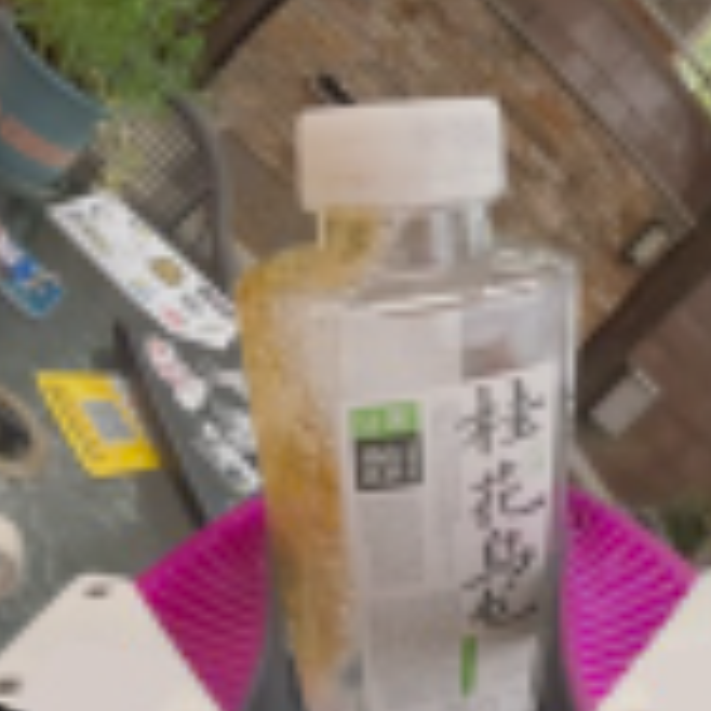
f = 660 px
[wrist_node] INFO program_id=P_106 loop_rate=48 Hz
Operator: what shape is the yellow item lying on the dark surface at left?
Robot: It's roughly rectangular.
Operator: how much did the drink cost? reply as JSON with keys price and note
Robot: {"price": null, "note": "can't tell the price from the photo"}
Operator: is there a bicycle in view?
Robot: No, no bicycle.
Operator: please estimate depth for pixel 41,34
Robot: 0.46 m
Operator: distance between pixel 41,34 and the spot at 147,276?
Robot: 0.25 m
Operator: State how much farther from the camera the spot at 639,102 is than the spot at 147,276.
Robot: 2.61 m
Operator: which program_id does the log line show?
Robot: P_106
